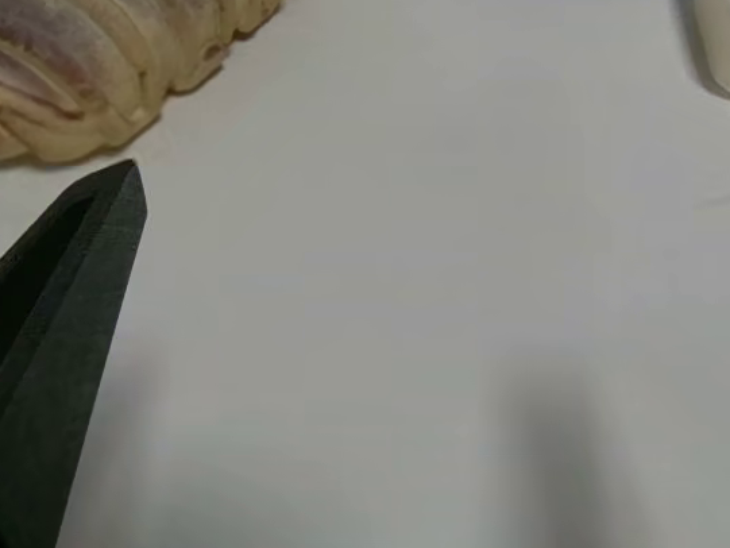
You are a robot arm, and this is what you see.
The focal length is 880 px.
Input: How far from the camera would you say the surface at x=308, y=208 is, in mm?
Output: about 245 millimetres
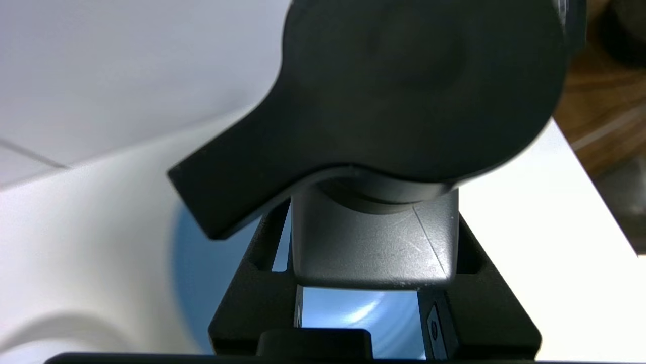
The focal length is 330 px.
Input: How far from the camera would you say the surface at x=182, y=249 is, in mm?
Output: about 233 millimetres
